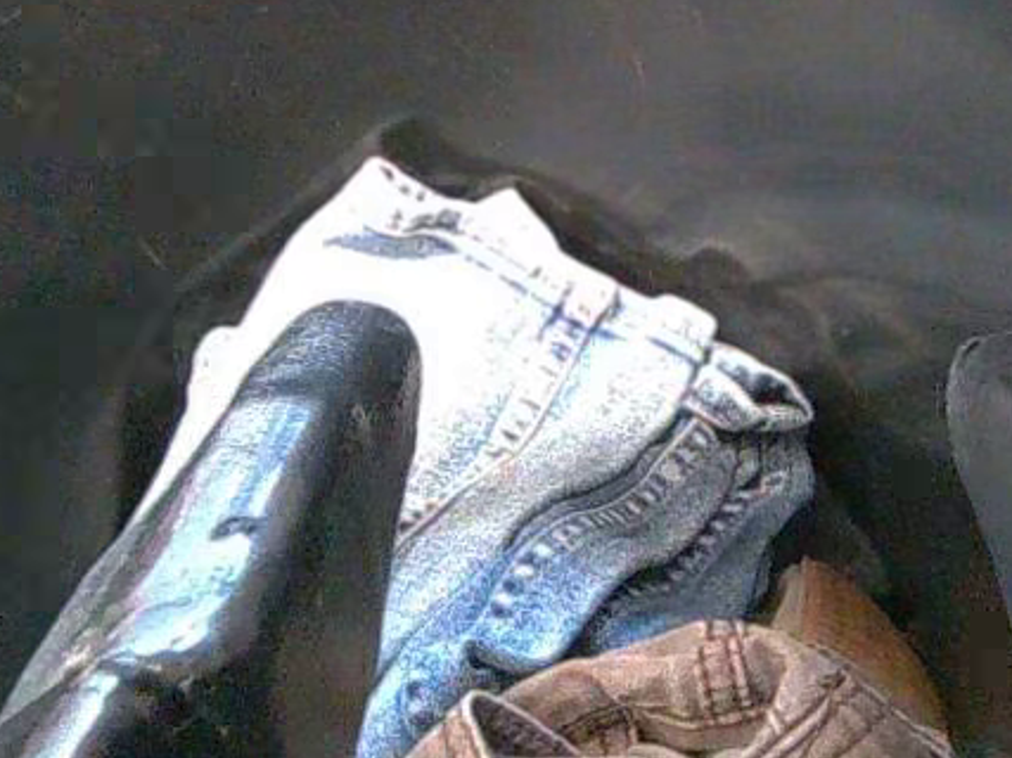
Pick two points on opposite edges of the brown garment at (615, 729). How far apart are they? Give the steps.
Real size: about 12.8 cm
Edges: (434, 729), (937, 729)
Size in pixels = 937 - 434 = 503 px
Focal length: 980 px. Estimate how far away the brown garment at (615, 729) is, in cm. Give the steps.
Distance = focal length * real size / size in pixels = 980 * 12.8 / 503 = 24.9 cm
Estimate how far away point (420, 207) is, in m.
0.32
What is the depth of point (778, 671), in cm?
23.2
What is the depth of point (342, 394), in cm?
7.7
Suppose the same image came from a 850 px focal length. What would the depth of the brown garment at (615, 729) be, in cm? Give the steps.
Distance = focal length * real size / size in pixels = 850 * 12.8 / 503 = 21.6 cm
